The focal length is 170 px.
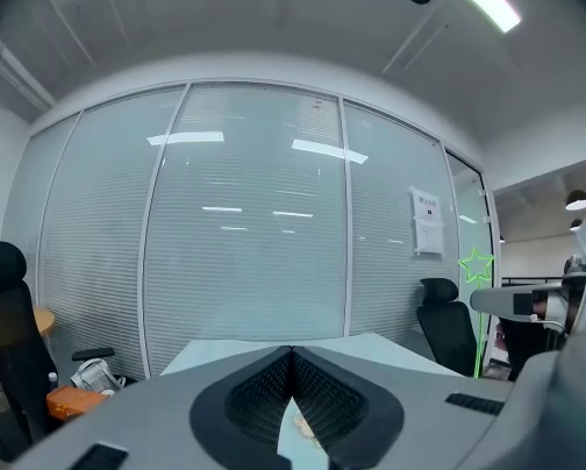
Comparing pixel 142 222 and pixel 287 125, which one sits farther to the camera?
pixel 287 125

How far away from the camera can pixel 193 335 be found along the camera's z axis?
2.416 feet

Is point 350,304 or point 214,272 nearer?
point 214,272

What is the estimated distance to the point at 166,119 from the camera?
0.949 m

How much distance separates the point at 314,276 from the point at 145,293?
2.991ft

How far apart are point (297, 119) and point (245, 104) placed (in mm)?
362

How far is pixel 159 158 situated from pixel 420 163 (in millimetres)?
1891

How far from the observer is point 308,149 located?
105.4 centimetres

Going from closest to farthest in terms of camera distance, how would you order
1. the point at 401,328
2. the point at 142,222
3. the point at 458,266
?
the point at 142,222 → the point at 401,328 → the point at 458,266

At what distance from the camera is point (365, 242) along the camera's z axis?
100.8cm

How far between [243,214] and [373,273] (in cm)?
82.0

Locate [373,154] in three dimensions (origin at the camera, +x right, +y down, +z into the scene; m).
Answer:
(0.569, -0.591, 1.159)

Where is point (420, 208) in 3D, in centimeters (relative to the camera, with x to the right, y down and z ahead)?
(94.6, -21.9, 115.1)

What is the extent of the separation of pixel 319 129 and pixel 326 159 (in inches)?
9.62

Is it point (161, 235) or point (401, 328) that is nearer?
point (161, 235)

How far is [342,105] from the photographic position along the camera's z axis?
3.903 ft

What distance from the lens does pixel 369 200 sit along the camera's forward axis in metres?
1.070

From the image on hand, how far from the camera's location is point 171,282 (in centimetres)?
77.5

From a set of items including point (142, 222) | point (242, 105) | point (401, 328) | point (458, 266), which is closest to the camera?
point (142, 222)

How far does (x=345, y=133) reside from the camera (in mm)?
1137

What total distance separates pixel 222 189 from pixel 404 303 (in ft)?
4.313

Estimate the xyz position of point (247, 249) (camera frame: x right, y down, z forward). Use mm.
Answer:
(-232, 71, 872)

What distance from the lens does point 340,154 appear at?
1091mm
